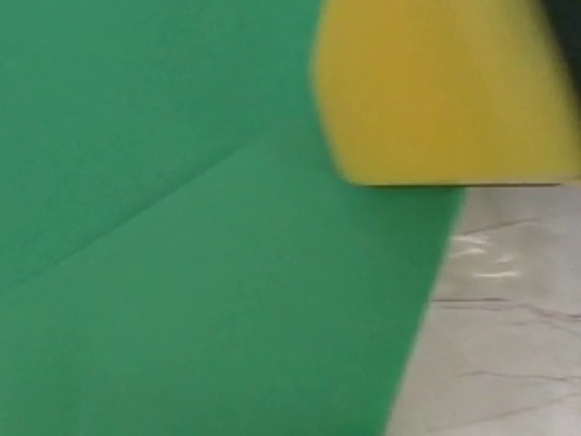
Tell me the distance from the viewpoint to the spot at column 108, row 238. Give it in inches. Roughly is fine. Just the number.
4
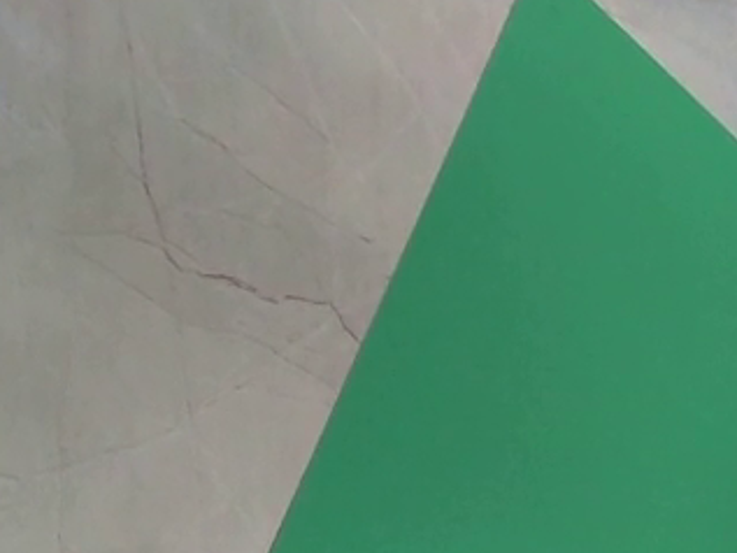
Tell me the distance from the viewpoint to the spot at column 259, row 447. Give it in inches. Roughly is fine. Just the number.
7
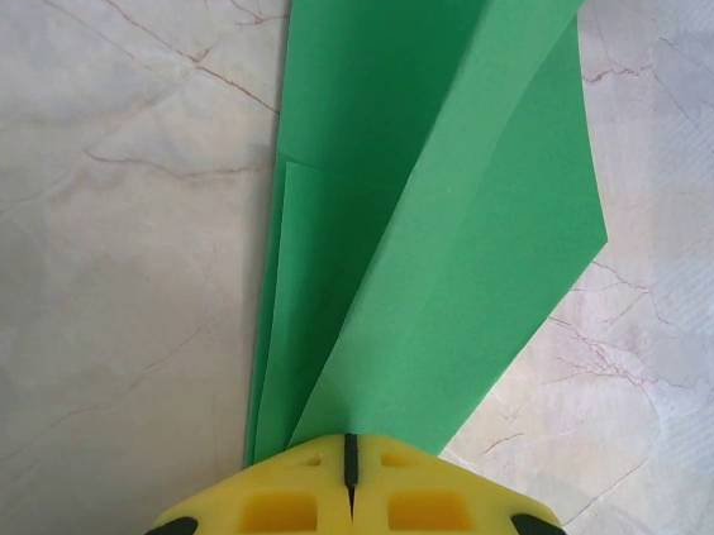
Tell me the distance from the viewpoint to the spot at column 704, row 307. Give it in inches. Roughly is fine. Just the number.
10
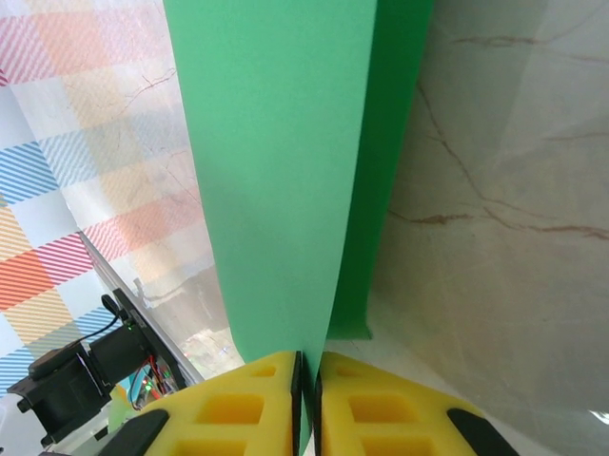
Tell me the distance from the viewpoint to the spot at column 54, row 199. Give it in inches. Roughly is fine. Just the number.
26
